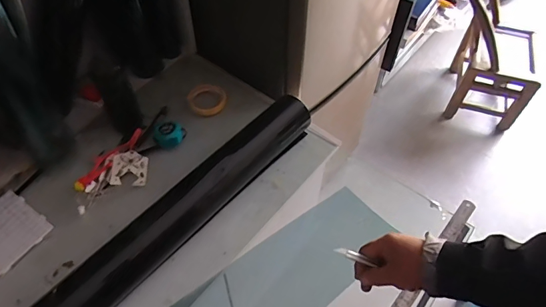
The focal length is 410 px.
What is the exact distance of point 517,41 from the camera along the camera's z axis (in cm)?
168.5

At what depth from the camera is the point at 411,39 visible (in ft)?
5.952

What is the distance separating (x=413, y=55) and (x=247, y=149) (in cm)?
140.5

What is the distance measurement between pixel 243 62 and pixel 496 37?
112.6cm

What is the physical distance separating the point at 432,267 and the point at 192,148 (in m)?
0.654

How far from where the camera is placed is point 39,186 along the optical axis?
91.7 centimetres

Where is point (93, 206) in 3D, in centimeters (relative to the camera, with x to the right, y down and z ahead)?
(-37.9, 11.2, 87.2)

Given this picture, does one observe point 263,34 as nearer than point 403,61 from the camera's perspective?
Yes

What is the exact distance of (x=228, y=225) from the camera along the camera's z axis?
883mm

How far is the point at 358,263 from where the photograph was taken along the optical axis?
60.8cm

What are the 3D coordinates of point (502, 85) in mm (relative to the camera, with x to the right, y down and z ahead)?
(952, -283, 1707)

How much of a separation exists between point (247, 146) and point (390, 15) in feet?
4.289

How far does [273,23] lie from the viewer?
1.091m

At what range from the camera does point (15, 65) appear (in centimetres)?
77.5

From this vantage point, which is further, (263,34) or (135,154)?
(263,34)

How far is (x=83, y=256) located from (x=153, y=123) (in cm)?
34.4

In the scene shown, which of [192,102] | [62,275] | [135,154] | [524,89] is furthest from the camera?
[524,89]

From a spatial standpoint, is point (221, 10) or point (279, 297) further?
point (221, 10)

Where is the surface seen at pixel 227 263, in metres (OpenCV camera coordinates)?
(-0.093, 0.227, 0.850)

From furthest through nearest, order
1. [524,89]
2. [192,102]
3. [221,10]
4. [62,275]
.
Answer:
[524,89] > [221,10] > [192,102] > [62,275]

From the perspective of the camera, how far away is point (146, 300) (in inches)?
30.89

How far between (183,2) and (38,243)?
2.154 ft

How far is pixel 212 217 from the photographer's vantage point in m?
0.881
